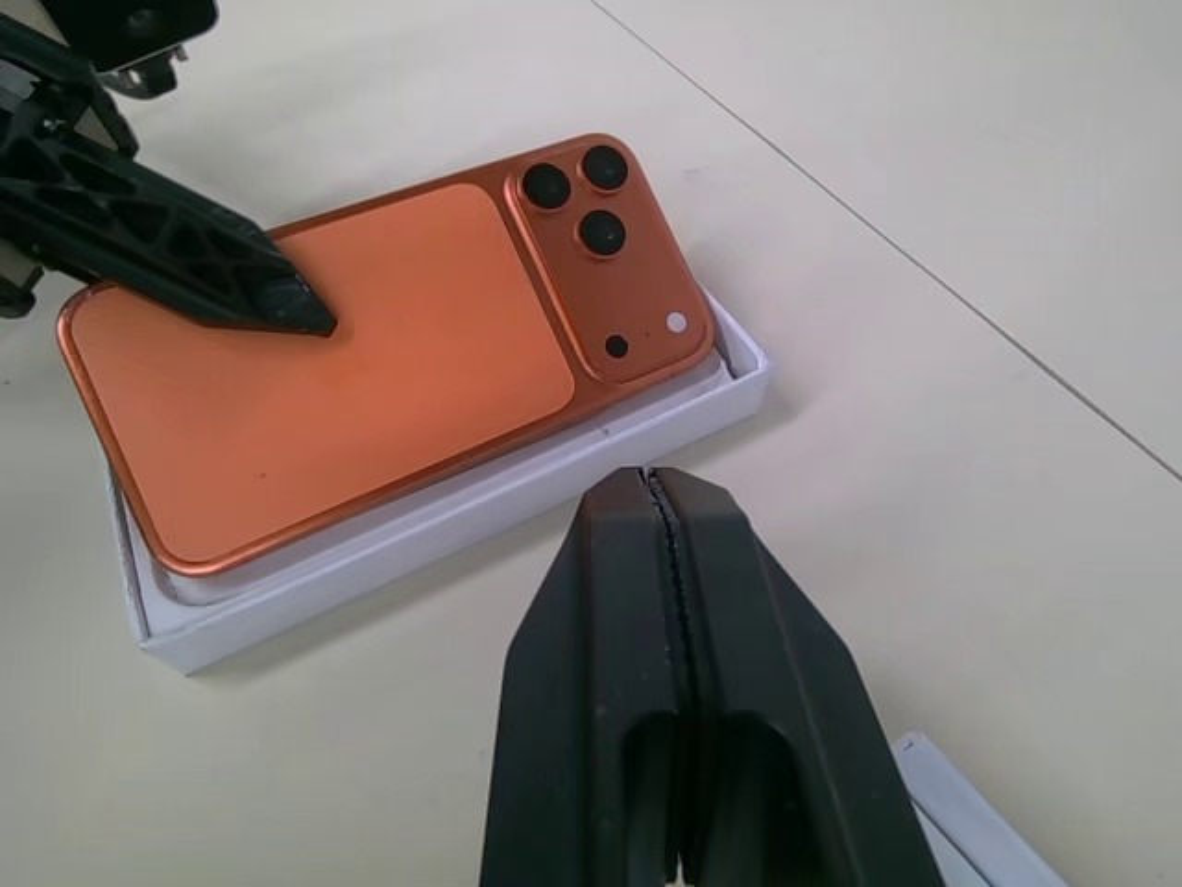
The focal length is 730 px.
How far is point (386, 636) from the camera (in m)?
0.183
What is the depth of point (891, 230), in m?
0.269
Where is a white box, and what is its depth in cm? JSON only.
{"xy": [191, 619], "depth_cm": 16.9}
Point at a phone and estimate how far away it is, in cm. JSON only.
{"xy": [514, 294], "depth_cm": 19.4}
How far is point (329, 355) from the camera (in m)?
0.176
